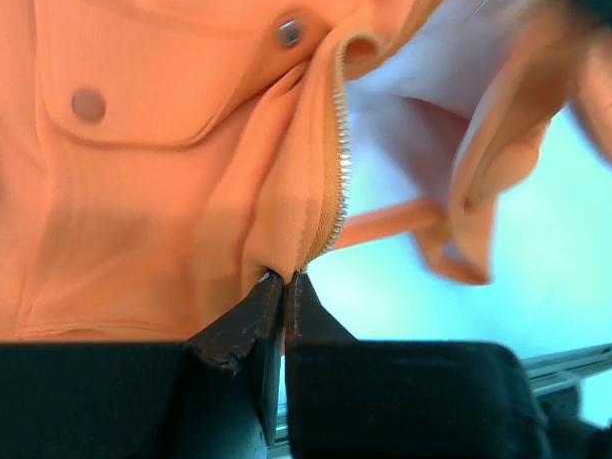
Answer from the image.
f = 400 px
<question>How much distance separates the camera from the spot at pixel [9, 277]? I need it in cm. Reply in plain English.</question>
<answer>That's 17.8 centimeters.</answer>
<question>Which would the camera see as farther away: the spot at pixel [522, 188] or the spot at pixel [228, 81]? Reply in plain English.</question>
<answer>The spot at pixel [522, 188] lies farther out.</answer>
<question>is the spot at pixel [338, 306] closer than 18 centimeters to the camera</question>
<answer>No</answer>
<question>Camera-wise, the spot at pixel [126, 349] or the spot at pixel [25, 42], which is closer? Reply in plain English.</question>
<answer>The spot at pixel [126, 349].</answer>
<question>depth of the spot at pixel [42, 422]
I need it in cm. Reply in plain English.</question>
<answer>Roughly 2.9 centimeters.</answer>
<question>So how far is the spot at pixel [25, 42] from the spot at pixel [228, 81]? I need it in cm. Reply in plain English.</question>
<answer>Straight line: 9.7 centimeters.</answer>
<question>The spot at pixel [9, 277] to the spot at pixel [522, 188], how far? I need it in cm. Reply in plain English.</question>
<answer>Around 45.3 centimeters.</answer>
